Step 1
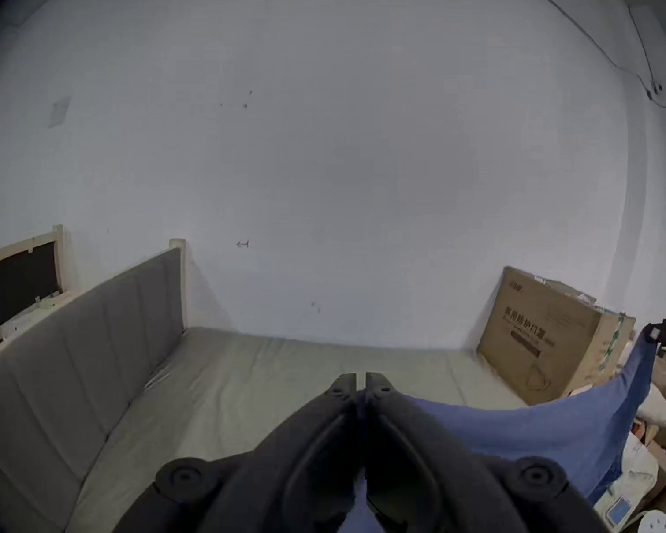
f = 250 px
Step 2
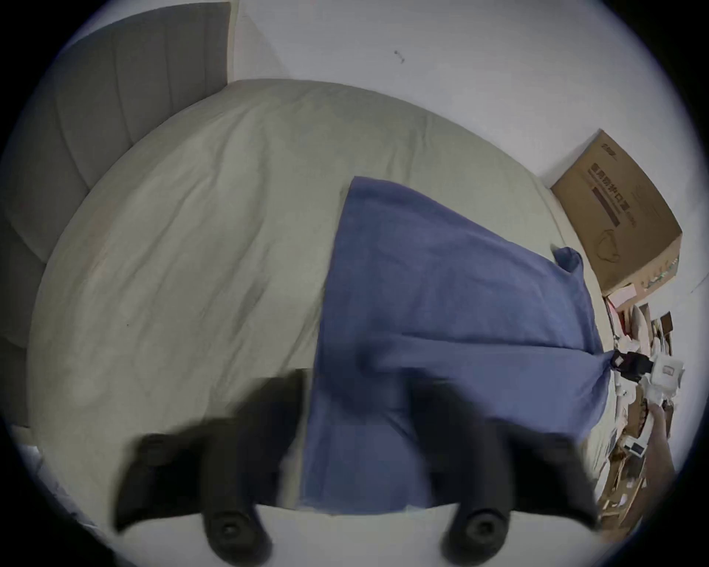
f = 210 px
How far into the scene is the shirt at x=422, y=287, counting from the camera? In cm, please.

About 18.2 centimeters.

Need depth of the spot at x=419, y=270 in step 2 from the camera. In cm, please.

About 19.0 centimeters.

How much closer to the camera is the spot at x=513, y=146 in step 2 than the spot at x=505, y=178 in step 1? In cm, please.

37.5 centimeters.

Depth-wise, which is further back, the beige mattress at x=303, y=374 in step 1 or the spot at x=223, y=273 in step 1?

The spot at x=223, y=273 in step 1.

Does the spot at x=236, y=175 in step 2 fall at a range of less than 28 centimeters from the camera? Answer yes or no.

Yes.

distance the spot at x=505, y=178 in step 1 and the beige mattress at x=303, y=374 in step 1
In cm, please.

About 124.9 centimeters.

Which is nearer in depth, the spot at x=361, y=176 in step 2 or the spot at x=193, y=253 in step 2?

The spot at x=193, y=253 in step 2.

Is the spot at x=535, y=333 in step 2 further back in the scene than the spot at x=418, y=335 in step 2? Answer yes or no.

Yes.

